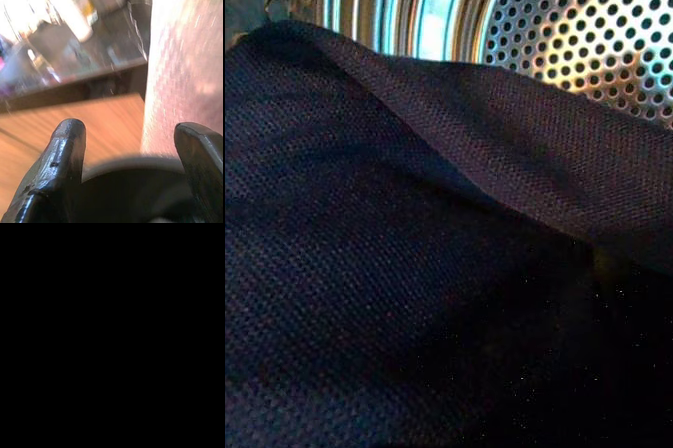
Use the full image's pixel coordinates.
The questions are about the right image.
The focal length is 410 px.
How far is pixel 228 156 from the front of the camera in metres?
0.06

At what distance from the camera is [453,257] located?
69mm

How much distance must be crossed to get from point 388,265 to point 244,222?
2.3 cm

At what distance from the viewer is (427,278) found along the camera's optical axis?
0.214 feet

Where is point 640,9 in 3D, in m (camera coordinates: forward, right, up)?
(0.339, 0.161, 0.181)

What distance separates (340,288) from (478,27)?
1.287ft

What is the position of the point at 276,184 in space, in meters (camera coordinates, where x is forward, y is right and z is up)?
(0.063, -0.027, 0.006)

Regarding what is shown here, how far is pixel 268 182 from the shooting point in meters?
0.06

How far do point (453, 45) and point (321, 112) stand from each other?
365 mm

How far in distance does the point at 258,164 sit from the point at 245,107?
0.45 inches

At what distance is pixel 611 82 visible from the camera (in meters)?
0.36

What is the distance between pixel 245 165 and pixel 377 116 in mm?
25

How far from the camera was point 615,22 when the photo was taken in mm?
347

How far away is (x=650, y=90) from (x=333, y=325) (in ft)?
1.22

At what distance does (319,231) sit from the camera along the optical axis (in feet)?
0.20

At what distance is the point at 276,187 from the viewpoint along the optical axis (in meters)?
0.06

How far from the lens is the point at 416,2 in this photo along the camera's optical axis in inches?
14.80

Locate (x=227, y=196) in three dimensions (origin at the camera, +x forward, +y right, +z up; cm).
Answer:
(6.2, -3.5, 0.4)
